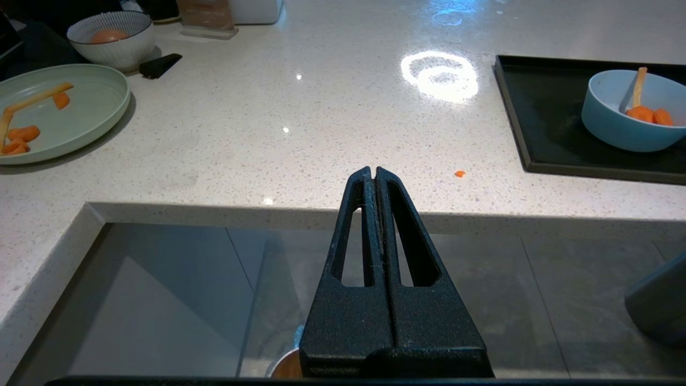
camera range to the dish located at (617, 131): 0.388m
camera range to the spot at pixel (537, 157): 0.386m
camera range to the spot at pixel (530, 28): 0.581m
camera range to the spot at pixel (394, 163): 0.380m
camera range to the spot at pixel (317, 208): 0.343m
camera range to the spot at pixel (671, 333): 0.993m
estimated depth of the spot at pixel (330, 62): 0.524m
